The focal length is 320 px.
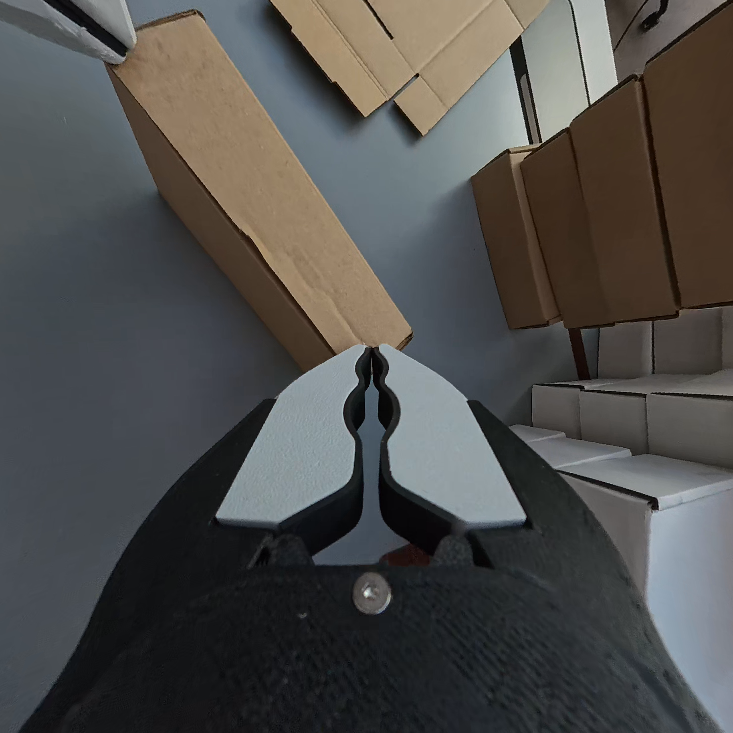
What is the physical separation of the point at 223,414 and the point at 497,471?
19.6 centimetres

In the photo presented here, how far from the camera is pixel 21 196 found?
181 millimetres

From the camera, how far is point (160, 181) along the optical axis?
180 mm

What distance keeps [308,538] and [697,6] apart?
10.941 ft

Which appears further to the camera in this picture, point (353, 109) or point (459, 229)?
point (459, 229)

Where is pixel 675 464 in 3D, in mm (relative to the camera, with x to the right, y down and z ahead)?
(195, 62, 200)

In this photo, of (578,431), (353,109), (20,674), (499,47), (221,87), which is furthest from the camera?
(499,47)

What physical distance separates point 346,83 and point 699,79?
0.710ft

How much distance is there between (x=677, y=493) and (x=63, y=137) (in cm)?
37.5

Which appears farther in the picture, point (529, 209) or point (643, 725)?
point (529, 209)

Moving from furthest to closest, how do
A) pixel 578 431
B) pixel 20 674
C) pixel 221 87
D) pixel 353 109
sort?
pixel 578 431
pixel 353 109
pixel 20 674
pixel 221 87

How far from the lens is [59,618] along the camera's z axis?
0.618 feet

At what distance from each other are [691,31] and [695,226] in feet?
0.331

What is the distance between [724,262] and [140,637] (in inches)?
11.65

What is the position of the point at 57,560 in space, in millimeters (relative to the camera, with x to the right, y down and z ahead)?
(-177, 111, 188)

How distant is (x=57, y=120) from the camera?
187mm

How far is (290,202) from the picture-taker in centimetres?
13.6

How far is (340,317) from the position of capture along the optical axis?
0.468 ft

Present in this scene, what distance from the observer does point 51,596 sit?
0.187m

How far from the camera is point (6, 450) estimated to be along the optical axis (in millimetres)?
179

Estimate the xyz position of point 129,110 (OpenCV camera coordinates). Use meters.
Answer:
(-0.094, -0.102, 0.131)

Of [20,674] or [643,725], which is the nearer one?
[643,725]

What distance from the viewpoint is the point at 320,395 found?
9.8cm
